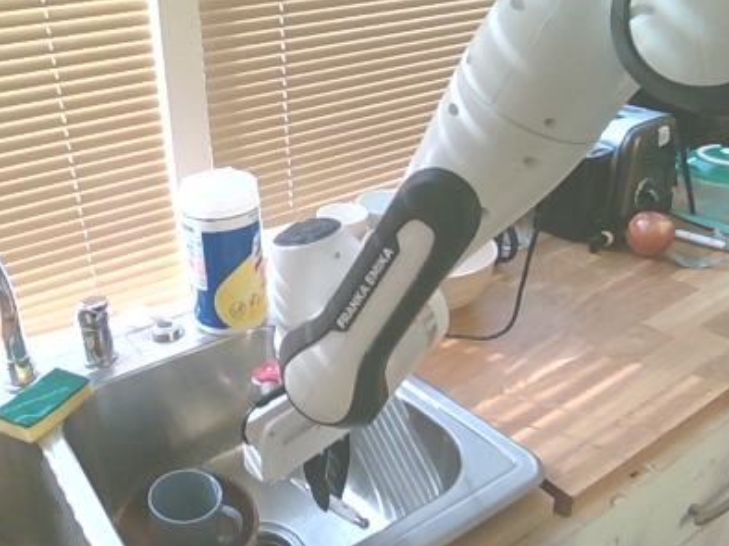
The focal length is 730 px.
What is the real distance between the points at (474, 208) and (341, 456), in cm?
42.7
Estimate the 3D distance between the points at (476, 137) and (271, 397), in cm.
36.1
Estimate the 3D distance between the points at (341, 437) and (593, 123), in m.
0.475
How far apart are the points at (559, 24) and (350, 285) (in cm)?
23.3
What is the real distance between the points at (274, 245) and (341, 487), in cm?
32.3
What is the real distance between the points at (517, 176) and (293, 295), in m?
0.264
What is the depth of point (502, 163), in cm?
49.2
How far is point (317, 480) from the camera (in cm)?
81.4
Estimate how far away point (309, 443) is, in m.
0.769
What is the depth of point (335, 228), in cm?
69.7
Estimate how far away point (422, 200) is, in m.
0.506
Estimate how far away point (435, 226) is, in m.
0.503
